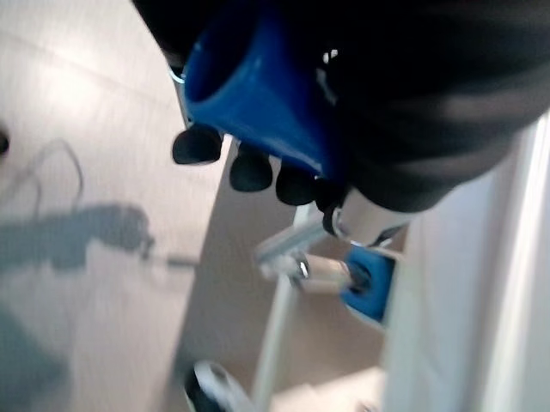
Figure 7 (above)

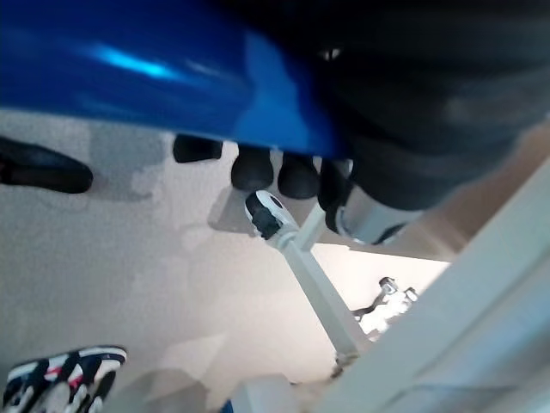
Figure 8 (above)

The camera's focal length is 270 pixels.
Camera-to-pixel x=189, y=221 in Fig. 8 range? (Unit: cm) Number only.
61
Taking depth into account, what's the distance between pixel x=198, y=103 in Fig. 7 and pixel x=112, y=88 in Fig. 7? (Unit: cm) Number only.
45
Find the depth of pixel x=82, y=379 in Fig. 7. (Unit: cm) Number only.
43
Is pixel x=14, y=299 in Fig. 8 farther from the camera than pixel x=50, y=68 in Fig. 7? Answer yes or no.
Yes.
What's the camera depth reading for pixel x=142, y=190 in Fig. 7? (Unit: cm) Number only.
44
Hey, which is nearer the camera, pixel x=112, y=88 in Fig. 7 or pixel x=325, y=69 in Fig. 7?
pixel x=325, y=69 in Fig. 7
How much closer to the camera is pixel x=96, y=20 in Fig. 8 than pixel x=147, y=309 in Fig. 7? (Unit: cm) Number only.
43
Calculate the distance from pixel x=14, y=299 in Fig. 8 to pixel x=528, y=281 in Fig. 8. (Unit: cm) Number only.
81
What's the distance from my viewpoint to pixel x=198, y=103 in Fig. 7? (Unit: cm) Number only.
6
